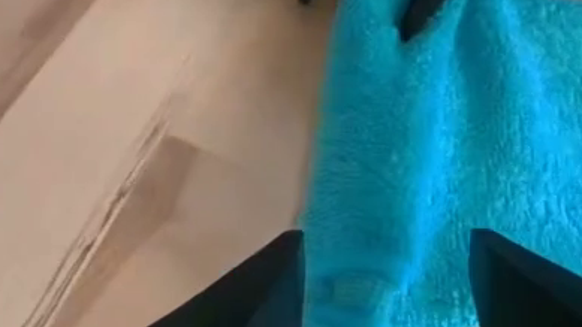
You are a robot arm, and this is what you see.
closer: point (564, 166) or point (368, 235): point (368, 235)
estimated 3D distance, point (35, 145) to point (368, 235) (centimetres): 10.1
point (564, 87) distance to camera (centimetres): 18.4
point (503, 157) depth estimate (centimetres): 16.5
